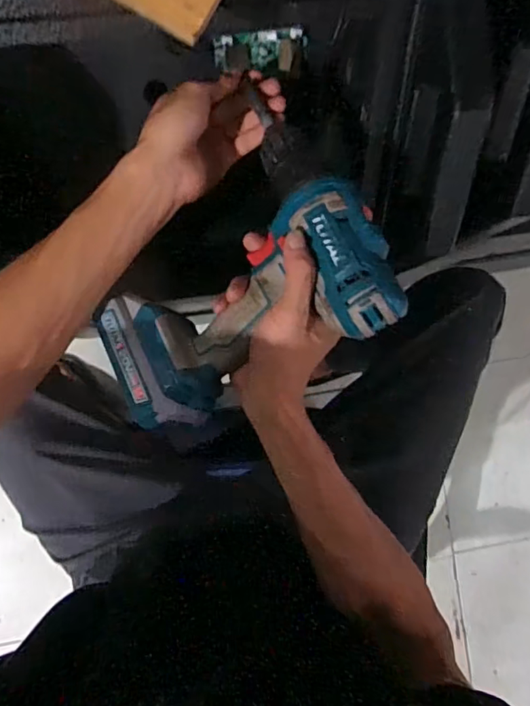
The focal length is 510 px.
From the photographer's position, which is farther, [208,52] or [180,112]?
[208,52]

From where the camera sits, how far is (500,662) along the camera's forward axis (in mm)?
1098

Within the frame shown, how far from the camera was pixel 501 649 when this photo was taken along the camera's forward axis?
3.612 ft

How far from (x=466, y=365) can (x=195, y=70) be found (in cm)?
41.7

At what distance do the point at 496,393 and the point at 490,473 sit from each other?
0.564ft

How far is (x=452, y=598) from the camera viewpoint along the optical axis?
1096mm

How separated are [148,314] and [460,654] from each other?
1.101m

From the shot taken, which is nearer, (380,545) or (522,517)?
(380,545)

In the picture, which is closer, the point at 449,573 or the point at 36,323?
the point at 36,323

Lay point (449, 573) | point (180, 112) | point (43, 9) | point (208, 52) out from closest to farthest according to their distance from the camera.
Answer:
point (43, 9)
point (180, 112)
point (208, 52)
point (449, 573)

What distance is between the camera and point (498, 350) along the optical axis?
1.108m

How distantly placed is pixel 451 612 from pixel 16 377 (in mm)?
1086

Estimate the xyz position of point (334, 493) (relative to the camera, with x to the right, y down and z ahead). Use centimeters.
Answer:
(5.3, 10.7, 38.6)

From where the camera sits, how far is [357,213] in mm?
362

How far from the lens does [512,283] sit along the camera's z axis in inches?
41.96

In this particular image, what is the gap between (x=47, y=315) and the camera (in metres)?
0.360

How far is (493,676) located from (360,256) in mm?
1145

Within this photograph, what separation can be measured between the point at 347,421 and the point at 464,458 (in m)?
0.596

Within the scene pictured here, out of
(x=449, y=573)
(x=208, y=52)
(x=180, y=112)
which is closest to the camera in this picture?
(x=180, y=112)

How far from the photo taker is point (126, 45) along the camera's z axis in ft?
1.579

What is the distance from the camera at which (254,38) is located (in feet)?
1.605

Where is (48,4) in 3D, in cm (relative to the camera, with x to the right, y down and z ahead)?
(-14.0, -22.4, 34.0)

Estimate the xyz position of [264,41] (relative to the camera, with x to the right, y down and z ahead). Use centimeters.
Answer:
(-0.1, -28.9, 49.1)
